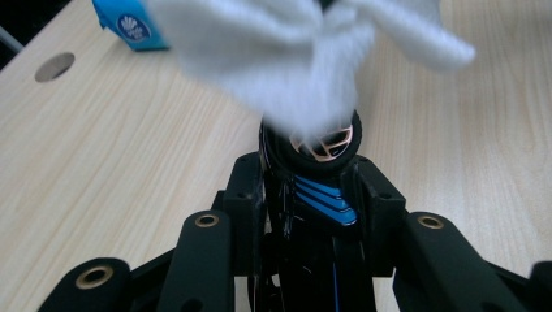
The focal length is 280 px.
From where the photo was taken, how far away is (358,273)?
0.072 metres

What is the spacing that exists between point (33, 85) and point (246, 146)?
0.924 ft

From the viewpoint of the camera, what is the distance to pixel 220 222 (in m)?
0.070

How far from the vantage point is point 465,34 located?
8.82 inches

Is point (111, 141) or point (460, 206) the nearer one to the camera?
point (460, 206)

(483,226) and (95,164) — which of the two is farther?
(95,164)

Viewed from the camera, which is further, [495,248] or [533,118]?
[533,118]

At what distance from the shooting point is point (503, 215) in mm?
152

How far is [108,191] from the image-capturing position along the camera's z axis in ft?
0.706

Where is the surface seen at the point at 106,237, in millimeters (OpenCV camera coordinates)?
(-118, 56, 195)

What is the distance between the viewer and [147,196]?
206 millimetres

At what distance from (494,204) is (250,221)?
0.496 feet

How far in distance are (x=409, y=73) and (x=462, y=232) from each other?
122mm

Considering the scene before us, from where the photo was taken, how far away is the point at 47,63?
33.5cm

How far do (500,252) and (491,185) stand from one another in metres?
0.038

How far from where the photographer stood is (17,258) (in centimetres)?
20.1

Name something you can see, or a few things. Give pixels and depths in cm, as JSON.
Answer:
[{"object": "white wipe", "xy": [306, 59], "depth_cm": 8.1}]

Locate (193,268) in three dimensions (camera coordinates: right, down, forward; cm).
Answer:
(-1.6, 2.2, 5.5)
